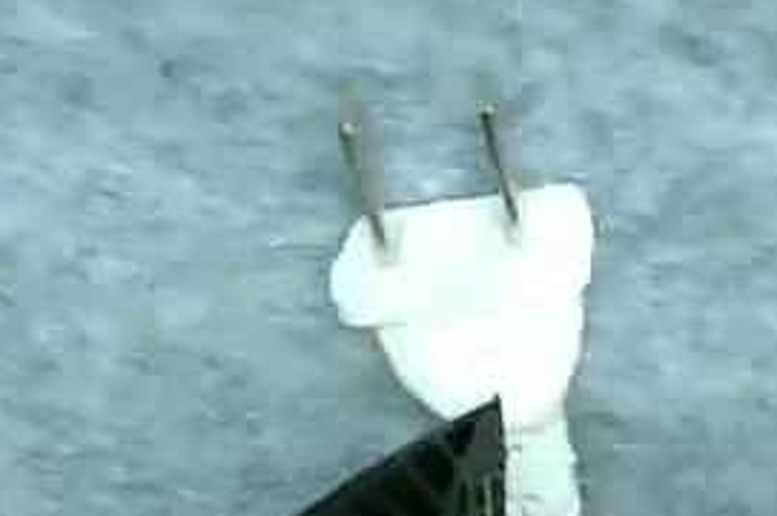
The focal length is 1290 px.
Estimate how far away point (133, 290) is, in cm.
13.8
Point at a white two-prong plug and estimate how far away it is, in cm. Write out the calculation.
Location: (468, 288)
Opposite edges: (343, 319), (584, 330)
Span in pixels = sqrt((584 - 343)^2 + (330 - 319)^2) = 241 px
Actual span: about 2.5 cm
Depth = focal length * actual span / span in pixels = 1290 * 2.5 / 241 = 13.4 cm
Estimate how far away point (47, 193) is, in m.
0.13
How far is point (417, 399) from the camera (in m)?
0.14
